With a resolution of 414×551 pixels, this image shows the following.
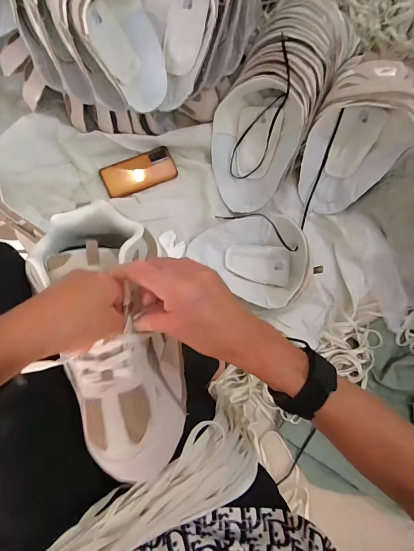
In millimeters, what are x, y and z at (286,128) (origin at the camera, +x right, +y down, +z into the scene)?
(159, -301, 724)

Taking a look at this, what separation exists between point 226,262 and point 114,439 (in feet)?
1.65

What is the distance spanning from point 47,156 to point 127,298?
1.857ft

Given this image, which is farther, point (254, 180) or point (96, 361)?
point (254, 180)

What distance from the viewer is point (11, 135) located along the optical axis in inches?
26.22

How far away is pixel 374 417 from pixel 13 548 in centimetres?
33.5

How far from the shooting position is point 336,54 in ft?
2.36

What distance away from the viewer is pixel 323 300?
0.77 metres

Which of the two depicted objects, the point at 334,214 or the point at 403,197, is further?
the point at 334,214

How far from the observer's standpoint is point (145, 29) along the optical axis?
2.129ft

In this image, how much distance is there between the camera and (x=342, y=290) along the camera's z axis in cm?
77.3

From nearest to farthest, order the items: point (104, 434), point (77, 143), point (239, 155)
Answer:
point (104, 434) → point (77, 143) → point (239, 155)

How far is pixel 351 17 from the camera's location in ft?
2.55

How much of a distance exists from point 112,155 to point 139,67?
17.3 cm

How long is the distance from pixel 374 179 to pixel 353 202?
0.06 m

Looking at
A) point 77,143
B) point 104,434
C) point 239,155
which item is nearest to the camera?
point 104,434

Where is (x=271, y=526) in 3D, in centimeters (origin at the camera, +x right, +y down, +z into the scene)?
(6.2, 24.6, 30.8)

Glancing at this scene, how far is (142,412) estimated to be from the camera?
0.952ft

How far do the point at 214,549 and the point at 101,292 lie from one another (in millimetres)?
253

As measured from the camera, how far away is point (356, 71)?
67.0 cm

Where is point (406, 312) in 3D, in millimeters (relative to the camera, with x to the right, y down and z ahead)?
(445, 87, 784)

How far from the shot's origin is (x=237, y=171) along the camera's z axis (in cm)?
76.6

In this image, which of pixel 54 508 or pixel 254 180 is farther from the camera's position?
pixel 254 180
